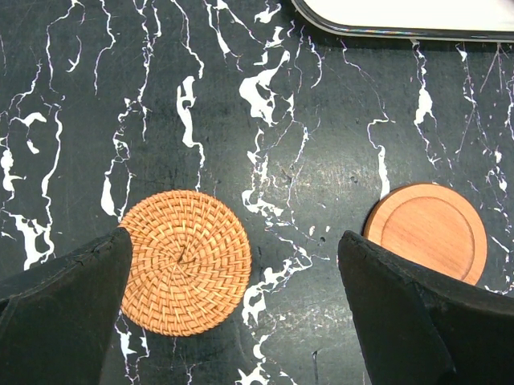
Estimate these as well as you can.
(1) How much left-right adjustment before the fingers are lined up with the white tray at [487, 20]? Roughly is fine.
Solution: 19 centimetres to the right to line up with the white tray at [487, 20].
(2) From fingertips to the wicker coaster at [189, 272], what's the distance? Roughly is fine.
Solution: Roughly 10 centimetres.
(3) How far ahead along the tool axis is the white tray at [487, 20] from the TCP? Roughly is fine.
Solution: 18 centimetres ahead.
